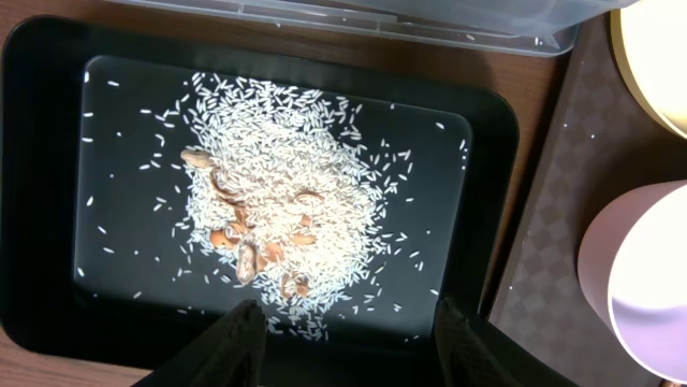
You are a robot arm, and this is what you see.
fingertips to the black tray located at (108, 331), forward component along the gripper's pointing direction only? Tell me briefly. Estimated 3.5 inches.
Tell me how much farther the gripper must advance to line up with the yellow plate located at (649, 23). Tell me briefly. 6.2 inches or so.
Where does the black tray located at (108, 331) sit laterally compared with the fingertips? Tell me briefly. Just about 6.0 inches left.
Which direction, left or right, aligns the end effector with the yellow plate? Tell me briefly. Pretty sure it's right.
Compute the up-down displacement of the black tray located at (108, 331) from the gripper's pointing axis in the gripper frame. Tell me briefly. Target offset 4.2 inches down.
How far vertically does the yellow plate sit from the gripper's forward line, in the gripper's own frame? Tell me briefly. 2.9 inches up in the tool frame.
